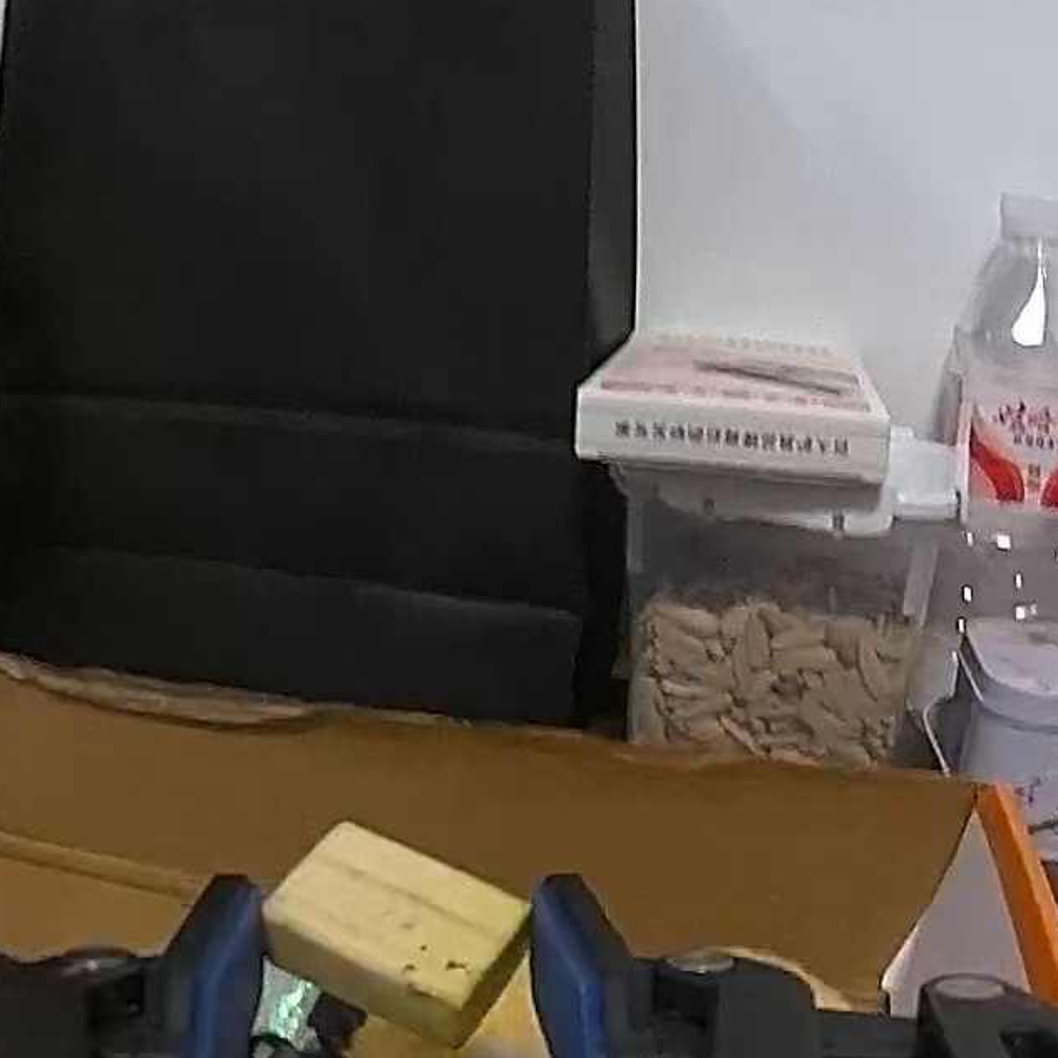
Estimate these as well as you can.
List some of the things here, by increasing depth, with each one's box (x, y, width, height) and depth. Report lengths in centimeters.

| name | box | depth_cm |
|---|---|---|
| white book | [576, 333, 315, 151] | 36.9 |
| clear plastic food container | [621, 434, 333, 333] | 40.6 |

